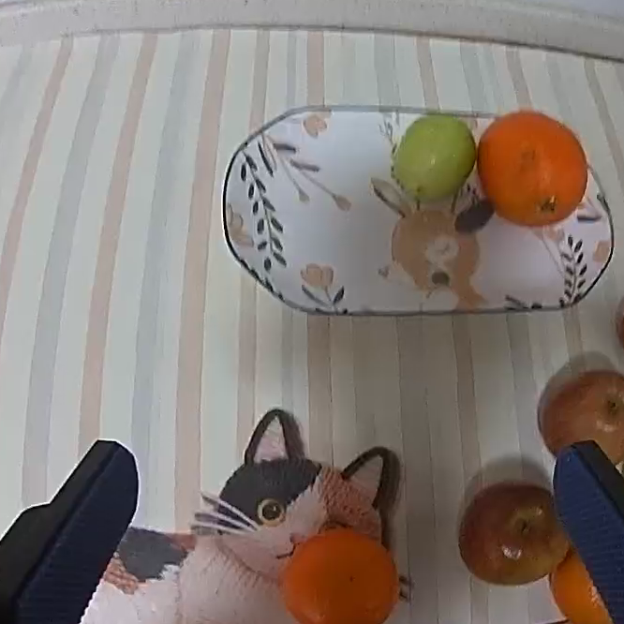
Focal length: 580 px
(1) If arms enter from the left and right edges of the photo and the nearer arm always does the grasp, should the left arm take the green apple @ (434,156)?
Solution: No.
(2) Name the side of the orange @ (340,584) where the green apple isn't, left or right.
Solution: Left.
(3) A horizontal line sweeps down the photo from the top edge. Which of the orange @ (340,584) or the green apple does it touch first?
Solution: The green apple.
